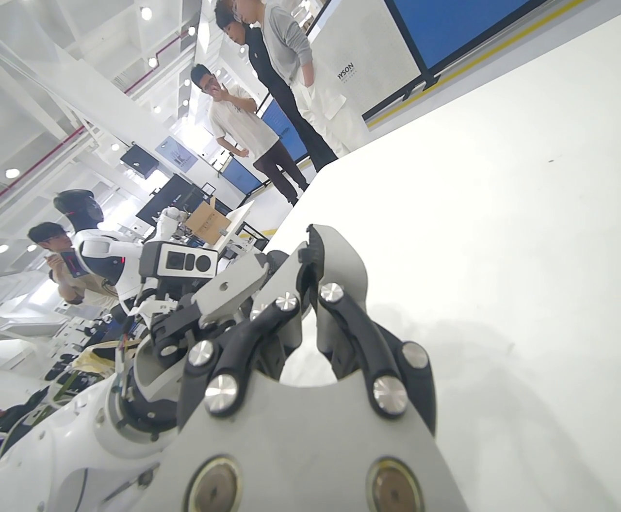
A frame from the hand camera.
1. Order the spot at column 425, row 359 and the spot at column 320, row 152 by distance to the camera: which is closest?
The spot at column 425, row 359
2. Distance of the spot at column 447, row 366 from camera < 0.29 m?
Yes
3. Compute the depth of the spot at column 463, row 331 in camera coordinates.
Approximately 0.170 m
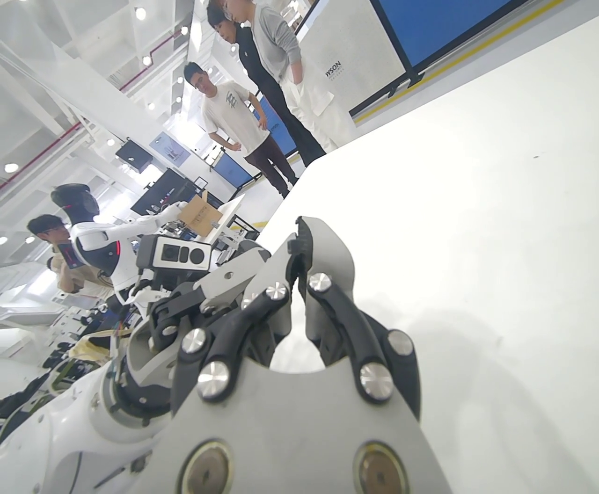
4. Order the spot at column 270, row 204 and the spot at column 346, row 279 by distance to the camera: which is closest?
The spot at column 346, row 279
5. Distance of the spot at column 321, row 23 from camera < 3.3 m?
Yes
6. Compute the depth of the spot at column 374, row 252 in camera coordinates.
Approximately 0.273 m
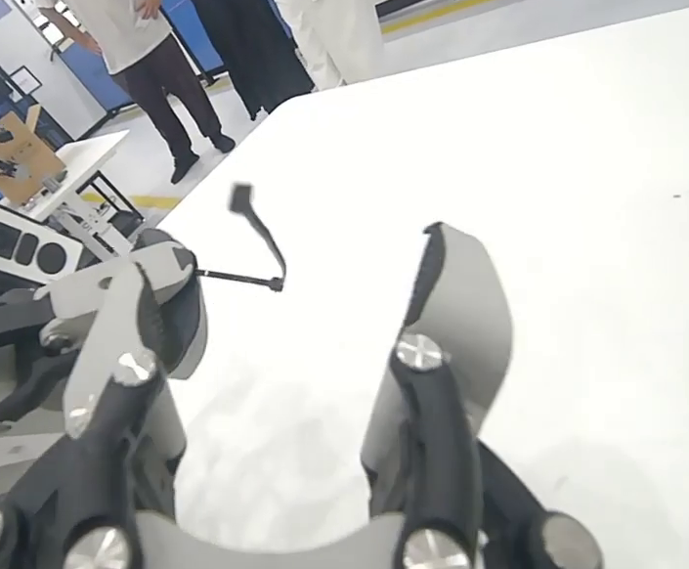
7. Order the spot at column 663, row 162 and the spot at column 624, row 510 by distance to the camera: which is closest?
The spot at column 624, row 510
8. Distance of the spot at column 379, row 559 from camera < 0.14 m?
Yes
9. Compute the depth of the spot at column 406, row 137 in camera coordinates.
Approximately 0.456 m
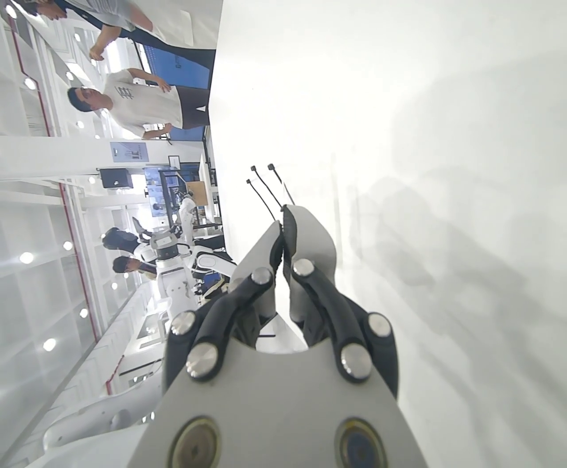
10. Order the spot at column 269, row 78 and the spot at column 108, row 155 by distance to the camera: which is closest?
The spot at column 269, row 78
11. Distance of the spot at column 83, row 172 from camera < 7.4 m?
Yes
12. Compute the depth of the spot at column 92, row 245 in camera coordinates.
Approximately 4.571 m
